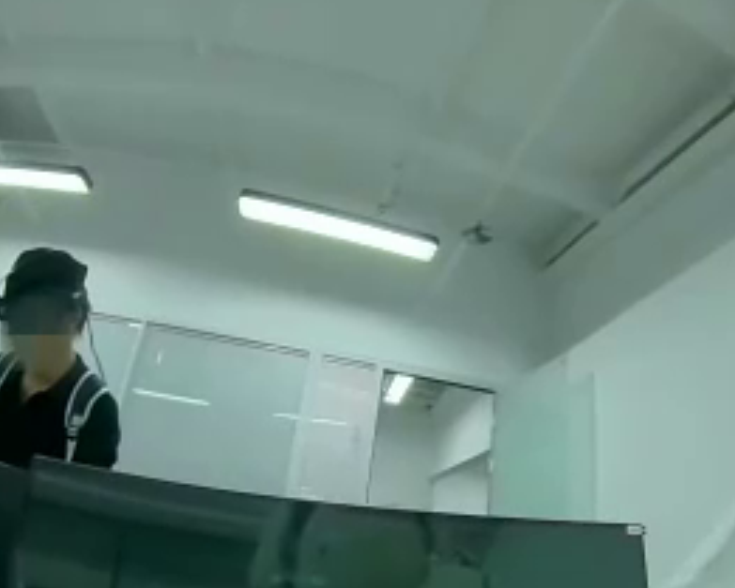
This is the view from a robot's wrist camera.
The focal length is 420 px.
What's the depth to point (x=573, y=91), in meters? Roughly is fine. Roughly 2.39 meters.
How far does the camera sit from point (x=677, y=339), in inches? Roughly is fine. Roughly 69 inches.
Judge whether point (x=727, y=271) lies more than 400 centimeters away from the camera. No.
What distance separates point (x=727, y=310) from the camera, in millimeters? Roughly 1501 millimeters.
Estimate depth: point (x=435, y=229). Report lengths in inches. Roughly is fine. Roughly 136 inches.
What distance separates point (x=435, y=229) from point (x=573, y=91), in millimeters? Roughly 1462 millimeters.
